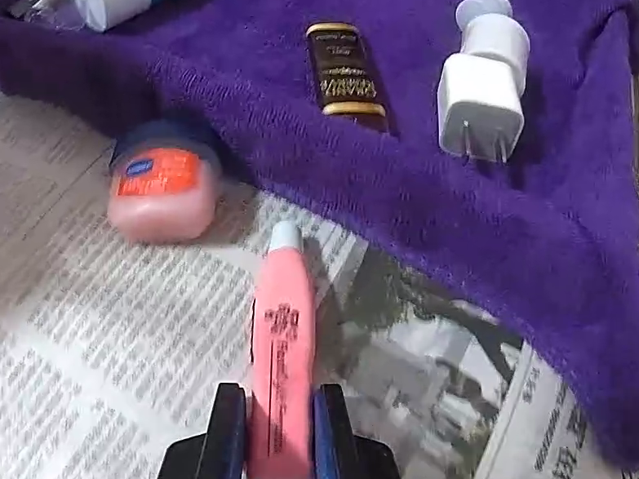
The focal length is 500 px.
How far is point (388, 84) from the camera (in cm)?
18.9
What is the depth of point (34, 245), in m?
0.16
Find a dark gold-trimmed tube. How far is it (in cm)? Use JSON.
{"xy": [344, 80], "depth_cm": 17.4}
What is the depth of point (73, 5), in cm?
20.5
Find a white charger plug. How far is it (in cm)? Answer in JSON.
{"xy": [479, 95], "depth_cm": 14.9}
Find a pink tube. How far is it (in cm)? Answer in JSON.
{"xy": [282, 345], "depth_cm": 12.5}
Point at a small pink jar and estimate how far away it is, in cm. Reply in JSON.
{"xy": [163, 192], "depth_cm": 14.0}
